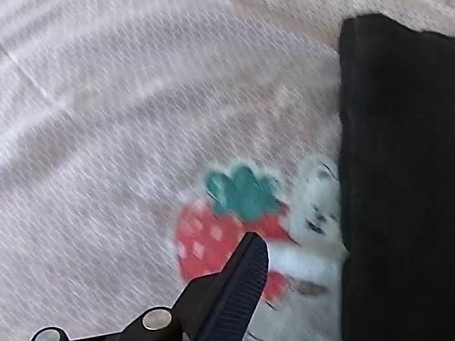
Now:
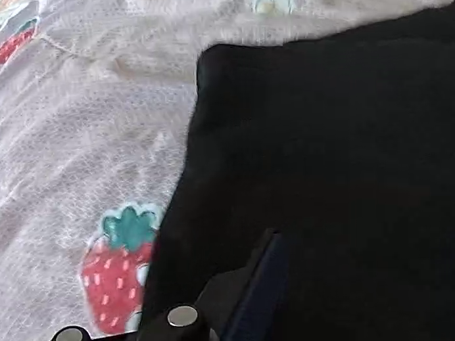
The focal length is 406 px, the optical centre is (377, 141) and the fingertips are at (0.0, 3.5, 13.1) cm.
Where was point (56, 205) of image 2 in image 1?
[134, 139]
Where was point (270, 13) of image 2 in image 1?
out of view
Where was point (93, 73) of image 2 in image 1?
out of view
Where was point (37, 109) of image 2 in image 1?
[110, 5]
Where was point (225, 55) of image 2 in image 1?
[391, 30]
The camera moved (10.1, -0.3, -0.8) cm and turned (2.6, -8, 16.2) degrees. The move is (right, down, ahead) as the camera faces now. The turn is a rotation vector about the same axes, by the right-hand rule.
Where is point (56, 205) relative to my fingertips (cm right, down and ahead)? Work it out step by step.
Match in image 1: (134, 139)
Lens distortion: too large to triangulate
Estimated depth ≈ 17.2 cm
Right of the camera ≈ -17.9 cm
Down from the camera ≈ 3.6 cm
Offset = (right, down, depth) - fingertips = (-17.9, 3.6, 17.2) - (0.0, 3.5, 13.1) = (-17.9, 0.1, 4.1) cm
Between the fingers? no
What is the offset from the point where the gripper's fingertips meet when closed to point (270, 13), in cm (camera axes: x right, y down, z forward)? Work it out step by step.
Match in image 1: out of view, so can't triangulate
Estimated depth ≈ 27.8 cm
Right of the camera ≈ -7.8 cm
Down from the camera ≈ -9.3 cm
Offset = (right, down, depth) - fingertips = (-7.8, -9.3, 27.8) - (0.0, 3.5, 13.1) = (-7.8, -12.8, 14.7) cm
Between the fingers? no
